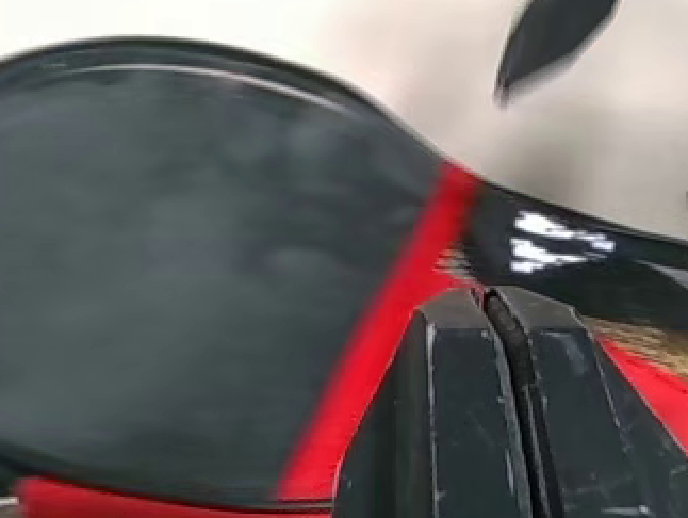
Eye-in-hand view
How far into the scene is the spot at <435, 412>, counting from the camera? approximately 6.9 cm
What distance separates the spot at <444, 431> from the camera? approximately 6.7 cm
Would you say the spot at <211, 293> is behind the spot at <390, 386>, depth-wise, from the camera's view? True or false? true
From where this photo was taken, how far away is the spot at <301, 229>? approximately 26.4 cm
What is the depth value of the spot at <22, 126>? approximately 27.8 cm
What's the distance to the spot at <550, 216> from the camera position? approximately 27.2 cm
